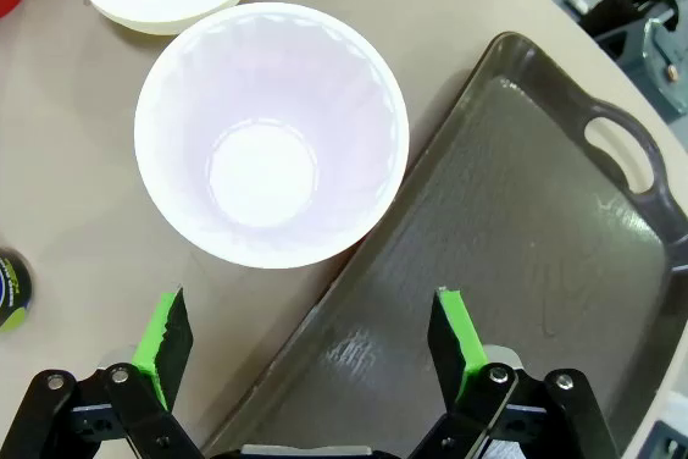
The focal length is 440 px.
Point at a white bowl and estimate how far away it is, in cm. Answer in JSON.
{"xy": [271, 123], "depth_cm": 24.5}
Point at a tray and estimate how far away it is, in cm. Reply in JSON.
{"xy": [512, 214], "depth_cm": 27.0}
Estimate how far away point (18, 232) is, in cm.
22.9
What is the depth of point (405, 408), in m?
0.241
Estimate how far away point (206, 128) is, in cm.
21.3
